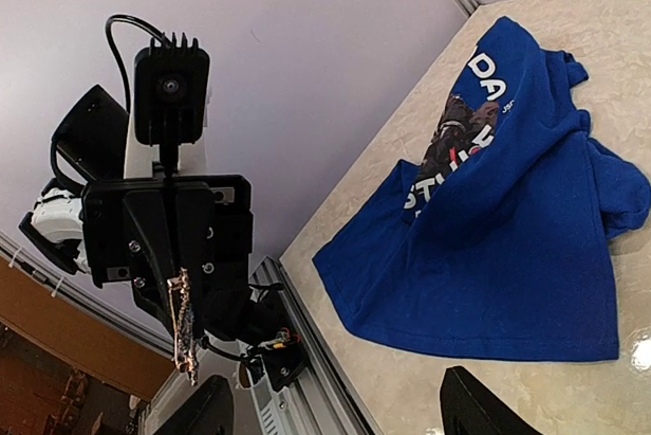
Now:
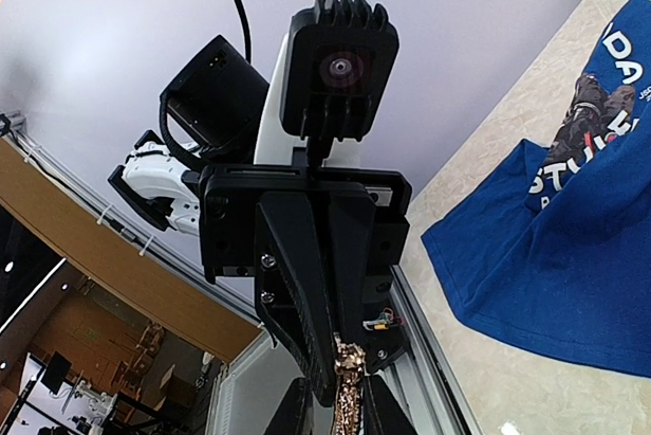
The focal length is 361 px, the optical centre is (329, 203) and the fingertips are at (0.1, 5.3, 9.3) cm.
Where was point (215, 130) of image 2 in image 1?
[98, 167]
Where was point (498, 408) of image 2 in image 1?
[393, 406]
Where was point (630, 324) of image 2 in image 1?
[504, 315]
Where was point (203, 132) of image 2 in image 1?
[88, 169]
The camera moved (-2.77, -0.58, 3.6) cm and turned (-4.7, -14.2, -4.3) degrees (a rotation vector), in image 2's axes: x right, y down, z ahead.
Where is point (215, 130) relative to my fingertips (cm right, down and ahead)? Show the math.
Match in image 1: (98, 167)
Lens distortion: too large to triangulate
Depth ≈ 20.5 cm
Right of the camera ≈ -6.8 cm
Down from the camera ≈ -4.4 cm
Offset = (right, down, depth) − fingertips = (-6.8, -4.4, 20.5) − (0.1, 5.3, 9.3) = (-6.9, -9.7, 11.2) cm
Between the fingers? no
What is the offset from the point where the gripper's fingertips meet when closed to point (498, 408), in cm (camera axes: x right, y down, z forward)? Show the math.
Match in image 1: (393, 406)
Lens distortion: too large to triangulate
Depth ≈ 26.2 cm
Right of the camera ≈ 15.1 cm
Down from the camera ≈ 18.2 cm
Offset = (right, down, depth) − fingertips = (15.1, 18.2, 26.2) − (0.1, 5.3, 9.3) = (15.0, 12.9, 16.9) cm
Between the fingers? no
